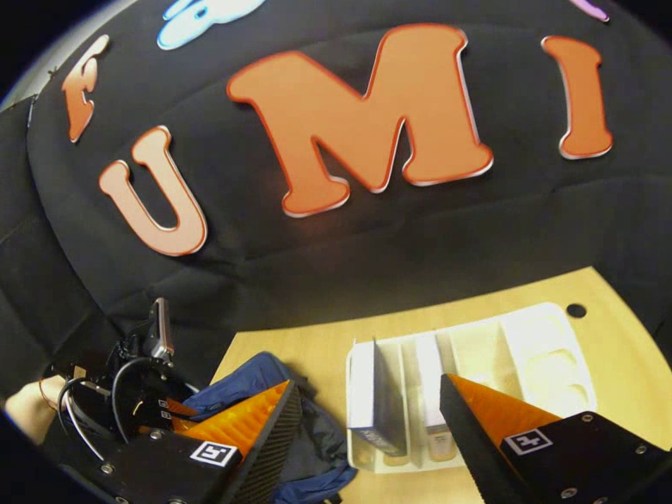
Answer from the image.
Prompt: depth of point [262, 285] relative to point [372, 210], how much more
Roughly is fine.
Response: Just about 13 centimeters.

Prompt: Give the depth of point [447, 142] relative to the camera. Roughly is fine.
Response: Point [447, 142] sits about 39 centimeters away.

Prompt: How far is point [234, 284] beyond point [267, 81] as seen from the camera? Roughly is fine.
Response: I'd say 27 centimeters.

Prompt: Distance from camera to point [369, 121]: does it exceed 50 centimeters?
Response: no

Prompt: Give me the depth of point [450, 200]. Roughly is fine.
Response: The camera is 47 centimeters from point [450, 200].

